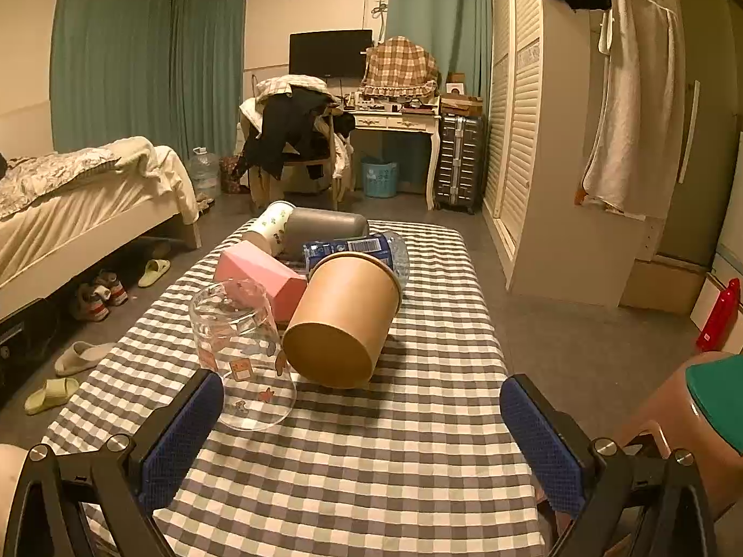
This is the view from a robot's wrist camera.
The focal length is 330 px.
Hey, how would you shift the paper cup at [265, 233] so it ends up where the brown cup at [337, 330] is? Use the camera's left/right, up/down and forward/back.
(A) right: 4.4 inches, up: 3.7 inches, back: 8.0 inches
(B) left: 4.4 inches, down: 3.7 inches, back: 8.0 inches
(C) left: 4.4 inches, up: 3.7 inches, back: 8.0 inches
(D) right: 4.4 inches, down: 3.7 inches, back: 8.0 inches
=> D
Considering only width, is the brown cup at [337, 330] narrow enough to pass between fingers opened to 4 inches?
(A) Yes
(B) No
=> A
